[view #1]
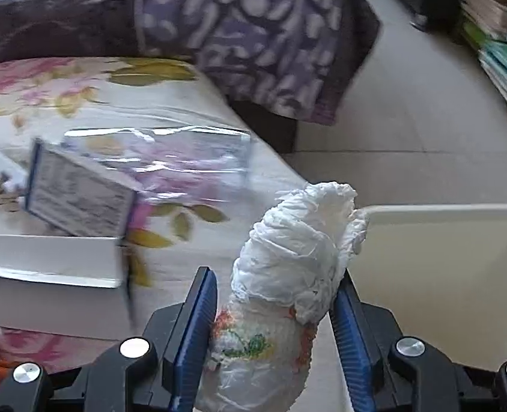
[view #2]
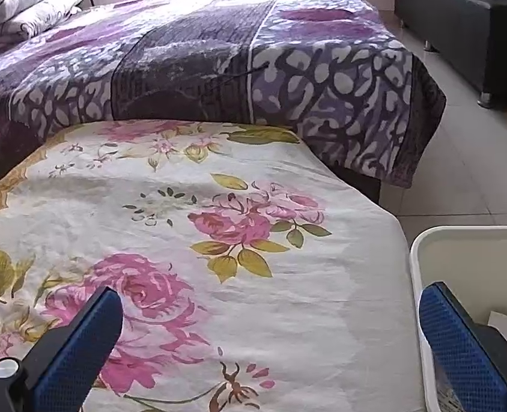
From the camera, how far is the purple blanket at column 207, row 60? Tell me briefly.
23.6 inches, roughly.

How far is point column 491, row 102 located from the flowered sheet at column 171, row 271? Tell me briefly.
It's about 50.2 inches.

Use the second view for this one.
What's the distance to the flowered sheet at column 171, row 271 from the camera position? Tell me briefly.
The flowered sheet at column 171, row 271 sits about 13.6 inches away.

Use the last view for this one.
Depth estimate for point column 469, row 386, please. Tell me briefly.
Its depth is about 2.9 inches.

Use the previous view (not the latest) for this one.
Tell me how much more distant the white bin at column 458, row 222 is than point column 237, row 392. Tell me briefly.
It's 7.9 inches deeper.

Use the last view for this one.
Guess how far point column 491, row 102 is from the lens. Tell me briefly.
About 43.3 inches.

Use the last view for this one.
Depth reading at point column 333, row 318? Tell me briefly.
Roughly 11.3 inches.

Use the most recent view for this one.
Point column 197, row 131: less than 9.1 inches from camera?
nope

